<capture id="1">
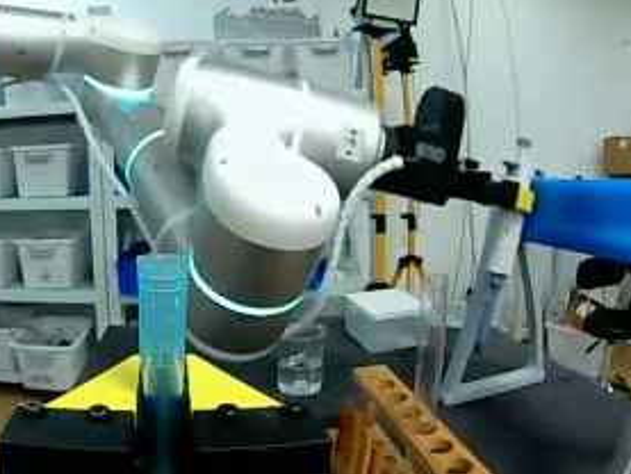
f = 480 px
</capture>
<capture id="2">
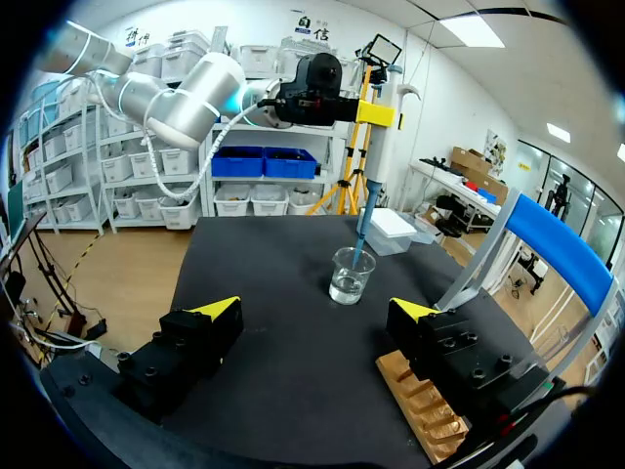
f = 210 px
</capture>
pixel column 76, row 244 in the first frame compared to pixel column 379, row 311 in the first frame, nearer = Pixel column 379, row 311 in the first frame
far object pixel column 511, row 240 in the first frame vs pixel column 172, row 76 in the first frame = Pixel column 172, row 76 in the first frame
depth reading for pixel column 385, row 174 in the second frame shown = 23 cm
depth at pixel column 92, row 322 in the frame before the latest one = 207 cm
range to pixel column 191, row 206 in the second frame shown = 148 cm
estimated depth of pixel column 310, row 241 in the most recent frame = 49 cm
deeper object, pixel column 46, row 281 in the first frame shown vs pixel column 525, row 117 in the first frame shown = Pixel column 525, row 117 in the first frame shown
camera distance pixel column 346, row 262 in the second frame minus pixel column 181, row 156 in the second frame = -100 cm
